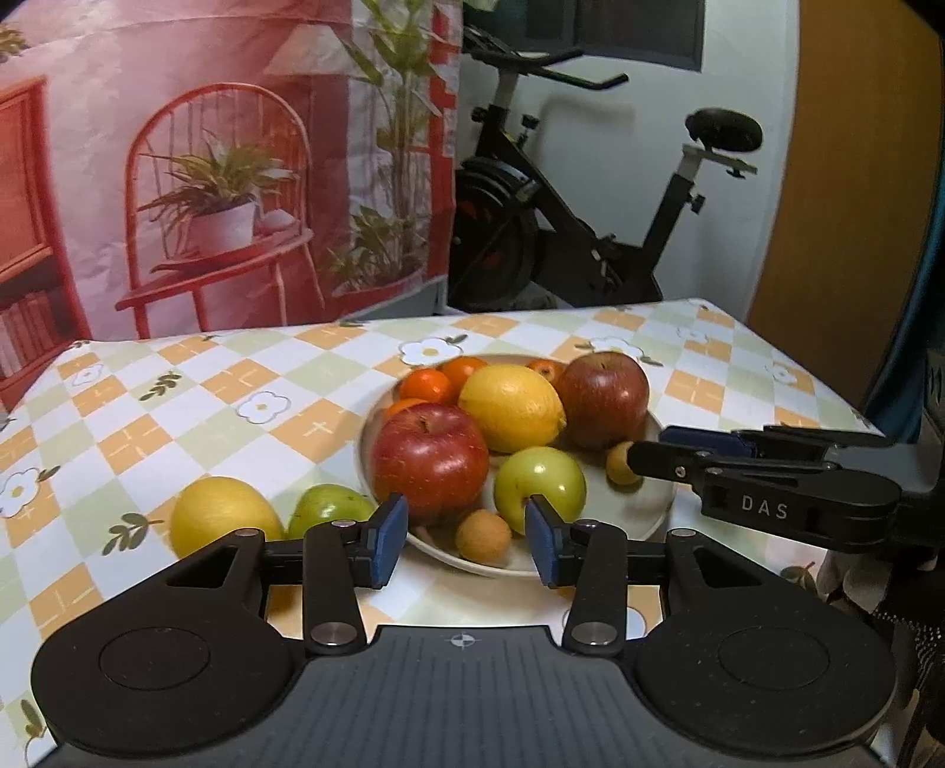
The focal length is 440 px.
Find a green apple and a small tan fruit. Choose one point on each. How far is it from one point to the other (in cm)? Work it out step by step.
Green apple: pixel (539, 482), depth ≈ 20.8 cm
Small tan fruit: pixel (483, 536), depth ≈ 20.0 cm
Offset across the image ≈ 3.6 cm
Depth offset = 20.8 - 20.0 = 0.8 cm
Straight-line distance = √(offset across the image² + depth offset²) = √(3.6² + 0.8²) = 3.7 cm
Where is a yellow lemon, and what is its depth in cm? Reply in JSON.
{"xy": [225, 517], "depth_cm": 17.3}
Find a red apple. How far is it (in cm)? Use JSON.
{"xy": [430, 459], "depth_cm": 20.3}
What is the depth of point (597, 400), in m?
0.26
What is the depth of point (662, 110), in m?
1.04
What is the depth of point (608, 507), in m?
0.25
